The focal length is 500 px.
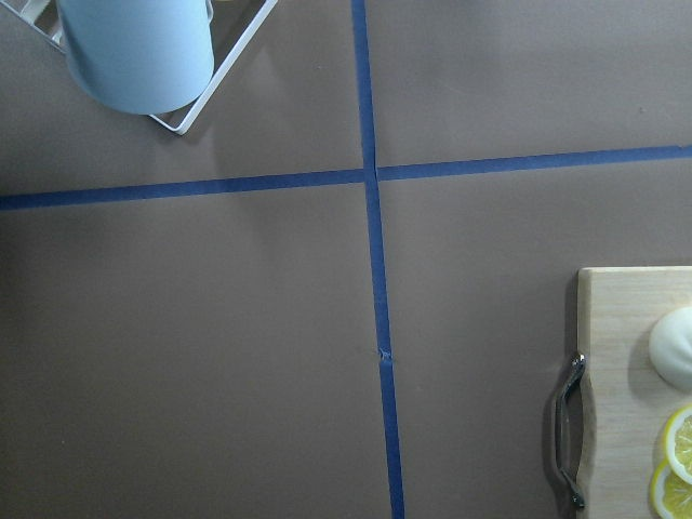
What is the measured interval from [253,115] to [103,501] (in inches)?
11.91

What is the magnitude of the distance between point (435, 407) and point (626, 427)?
13.9 cm

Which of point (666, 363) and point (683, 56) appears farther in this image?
point (683, 56)

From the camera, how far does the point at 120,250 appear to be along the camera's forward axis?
0.362 metres

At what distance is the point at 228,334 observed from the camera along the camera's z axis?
0.368 meters

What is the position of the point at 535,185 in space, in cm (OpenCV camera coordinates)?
(14.1, -5.7, 37.4)

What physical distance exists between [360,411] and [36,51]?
34.8cm

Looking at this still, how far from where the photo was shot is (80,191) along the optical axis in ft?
1.178

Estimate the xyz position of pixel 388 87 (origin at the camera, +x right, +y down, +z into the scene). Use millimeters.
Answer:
(31, -128, 366)

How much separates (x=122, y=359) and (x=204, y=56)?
8.69 inches

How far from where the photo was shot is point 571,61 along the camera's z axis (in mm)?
372

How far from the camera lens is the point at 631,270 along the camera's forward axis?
36.5cm

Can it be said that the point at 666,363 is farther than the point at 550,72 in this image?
No

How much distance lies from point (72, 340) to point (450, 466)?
292 mm

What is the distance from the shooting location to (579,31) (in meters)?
0.371

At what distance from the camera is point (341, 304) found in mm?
370

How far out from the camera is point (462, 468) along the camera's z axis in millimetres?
378

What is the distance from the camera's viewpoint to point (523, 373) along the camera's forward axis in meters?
0.378

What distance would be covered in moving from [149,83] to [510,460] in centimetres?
35.2

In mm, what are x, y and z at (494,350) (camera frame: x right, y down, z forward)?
(111, 66, 377)
